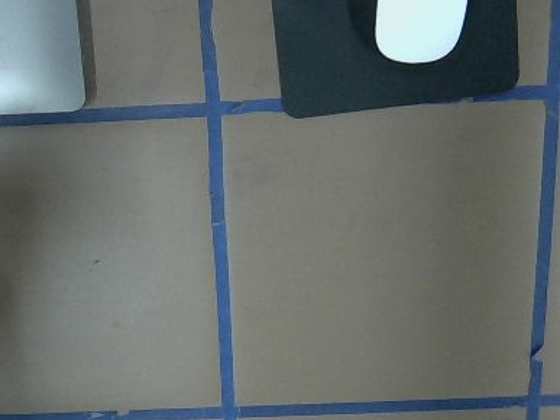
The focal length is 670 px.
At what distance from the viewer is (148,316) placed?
0.511m

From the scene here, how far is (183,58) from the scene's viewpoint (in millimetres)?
465

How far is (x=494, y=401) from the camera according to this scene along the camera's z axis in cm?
54.6

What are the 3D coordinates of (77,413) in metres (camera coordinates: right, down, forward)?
(-0.161, 0.162, 0.528)

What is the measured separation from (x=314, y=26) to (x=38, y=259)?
0.867ft

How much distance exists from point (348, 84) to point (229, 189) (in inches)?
4.42

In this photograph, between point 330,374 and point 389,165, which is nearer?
point 389,165

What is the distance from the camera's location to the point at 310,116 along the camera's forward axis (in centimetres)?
48.1

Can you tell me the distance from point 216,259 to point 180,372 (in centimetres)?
9.7

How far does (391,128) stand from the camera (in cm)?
48.7

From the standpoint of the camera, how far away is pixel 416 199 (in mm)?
501

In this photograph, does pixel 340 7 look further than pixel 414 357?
No

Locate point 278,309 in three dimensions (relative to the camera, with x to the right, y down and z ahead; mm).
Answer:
(-1, 76, 516)

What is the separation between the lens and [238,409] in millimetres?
535

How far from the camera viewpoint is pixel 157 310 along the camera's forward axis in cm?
51.0

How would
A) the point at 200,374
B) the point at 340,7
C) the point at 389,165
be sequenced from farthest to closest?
the point at 200,374
the point at 389,165
the point at 340,7

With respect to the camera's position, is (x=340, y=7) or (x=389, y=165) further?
(x=389, y=165)

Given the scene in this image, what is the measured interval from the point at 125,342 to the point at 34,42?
0.233 meters

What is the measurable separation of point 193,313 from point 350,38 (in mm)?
233

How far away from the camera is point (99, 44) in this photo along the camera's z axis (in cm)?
45.9

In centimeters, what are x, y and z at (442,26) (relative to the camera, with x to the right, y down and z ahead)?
(10.7, -12.1, 45.5)

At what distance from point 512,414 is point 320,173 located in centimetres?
25.0

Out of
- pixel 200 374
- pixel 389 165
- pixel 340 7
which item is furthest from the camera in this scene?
pixel 200 374
